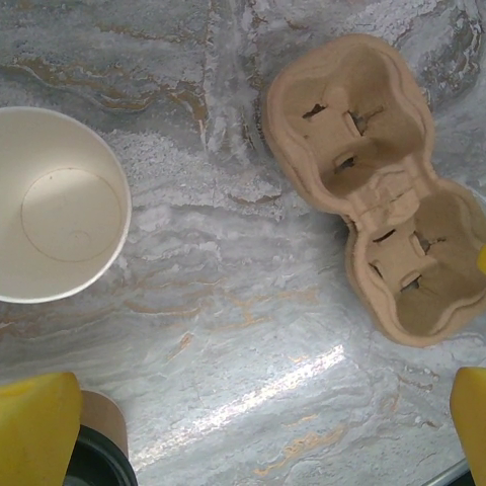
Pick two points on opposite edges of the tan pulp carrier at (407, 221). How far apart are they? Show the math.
Physical size ≈ 21.3 cm
Edges: (306, 54), (467, 321)
Size in pixels = sqrt((467 - 306)^2 + (321 - 54)^2) = 312 px
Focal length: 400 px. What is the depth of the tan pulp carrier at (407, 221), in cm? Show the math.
Depth = focal length * physical size / size in pixels = 400 * 21.3 / 312 = 27.3 cm
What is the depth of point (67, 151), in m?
0.220
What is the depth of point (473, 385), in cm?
8.3
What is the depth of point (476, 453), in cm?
8.4
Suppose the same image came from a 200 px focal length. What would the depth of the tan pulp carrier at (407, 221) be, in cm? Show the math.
Depth = focal length * physical size / size in pixels = 200 * 21.3 / 312 = 13.7 cm
